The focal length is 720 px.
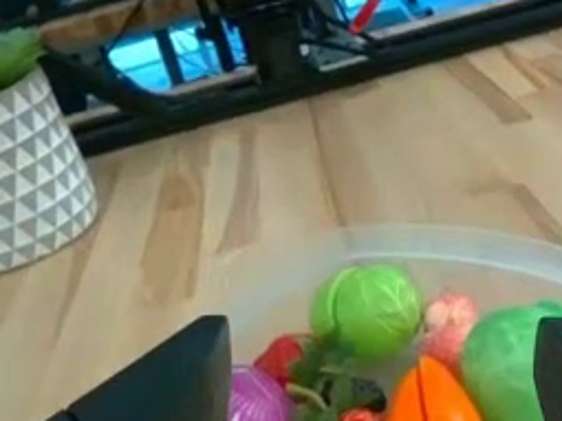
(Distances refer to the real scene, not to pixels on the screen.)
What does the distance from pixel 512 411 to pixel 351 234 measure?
23.4 cm

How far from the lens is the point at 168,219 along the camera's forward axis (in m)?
0.580

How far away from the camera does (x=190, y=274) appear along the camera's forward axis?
0.489 m

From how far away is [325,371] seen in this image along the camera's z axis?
0.994 feet

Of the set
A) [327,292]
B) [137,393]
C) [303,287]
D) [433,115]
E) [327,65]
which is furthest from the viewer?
[327,65]

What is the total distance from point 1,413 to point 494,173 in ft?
1.129

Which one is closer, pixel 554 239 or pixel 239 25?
pixel 554 239

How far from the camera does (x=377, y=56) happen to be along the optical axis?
0.763 metres

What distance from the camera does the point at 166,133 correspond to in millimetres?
780

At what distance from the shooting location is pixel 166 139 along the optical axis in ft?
2.525

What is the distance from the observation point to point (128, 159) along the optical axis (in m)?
0.741

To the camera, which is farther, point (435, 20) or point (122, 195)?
point (435, 20)

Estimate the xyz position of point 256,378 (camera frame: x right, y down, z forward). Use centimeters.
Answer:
(-0.9, 6.8, 29.1)

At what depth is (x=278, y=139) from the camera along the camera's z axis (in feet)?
2.214

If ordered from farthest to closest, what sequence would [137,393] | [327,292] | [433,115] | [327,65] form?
[327,65] → [433,115] → [327,292] → [137,393]

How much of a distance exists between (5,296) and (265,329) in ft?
0.795

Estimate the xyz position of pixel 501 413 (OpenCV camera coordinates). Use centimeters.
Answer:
(7.8, 7.2, 24.8)

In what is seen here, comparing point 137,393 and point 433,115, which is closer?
point 137,393

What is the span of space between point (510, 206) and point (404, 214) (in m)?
0.070

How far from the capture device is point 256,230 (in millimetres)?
519

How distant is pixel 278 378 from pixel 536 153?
11.56 inches

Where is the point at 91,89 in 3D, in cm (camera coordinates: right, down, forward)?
(-19.4, -12.4, 76.3)

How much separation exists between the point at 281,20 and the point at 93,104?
0.796 feet
